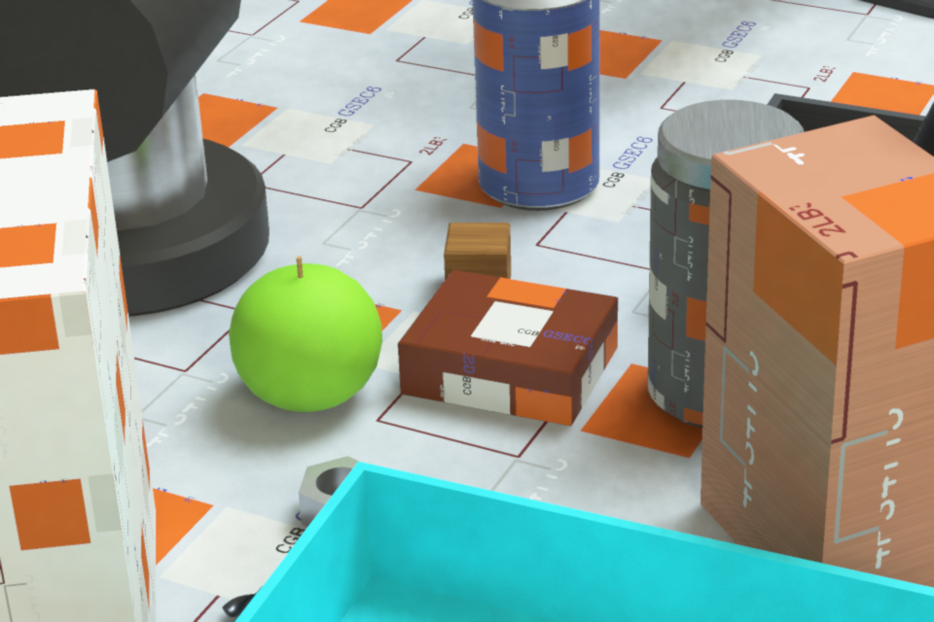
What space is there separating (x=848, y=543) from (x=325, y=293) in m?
0.264

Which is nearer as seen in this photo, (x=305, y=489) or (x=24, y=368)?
(x=24, y=368)

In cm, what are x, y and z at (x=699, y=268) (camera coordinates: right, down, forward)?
(9.9, -1.8, 87.8)

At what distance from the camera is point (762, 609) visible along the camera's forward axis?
769mm

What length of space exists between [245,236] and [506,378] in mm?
184

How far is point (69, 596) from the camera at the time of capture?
0.715 metres

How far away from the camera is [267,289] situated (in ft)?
3.029

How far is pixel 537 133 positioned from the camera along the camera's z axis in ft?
3.529

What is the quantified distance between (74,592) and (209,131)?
525 millimetres

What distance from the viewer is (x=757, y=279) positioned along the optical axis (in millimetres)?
781

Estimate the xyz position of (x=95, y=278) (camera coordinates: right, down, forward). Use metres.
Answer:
(-0.125, -0.011, 0.698)

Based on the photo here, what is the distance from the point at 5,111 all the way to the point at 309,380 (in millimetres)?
207

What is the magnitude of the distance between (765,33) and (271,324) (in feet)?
1.637

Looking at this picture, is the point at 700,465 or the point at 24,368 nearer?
the point at 24,368

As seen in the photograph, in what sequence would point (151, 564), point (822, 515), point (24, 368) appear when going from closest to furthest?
1. point (24, 368)
2. point (822, 515)
3. point (151, 564)

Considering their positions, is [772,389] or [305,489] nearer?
[772,389]

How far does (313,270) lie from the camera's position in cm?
93.2

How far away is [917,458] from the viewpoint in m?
0.782

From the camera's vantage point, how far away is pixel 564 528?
78.7 centimetres

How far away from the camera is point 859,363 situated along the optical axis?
2.444 ft

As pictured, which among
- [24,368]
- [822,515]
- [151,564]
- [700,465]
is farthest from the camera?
[700,465]

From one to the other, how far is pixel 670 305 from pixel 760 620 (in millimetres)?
174

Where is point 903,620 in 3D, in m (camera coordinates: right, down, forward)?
(0.157, 0.112, 0.746)
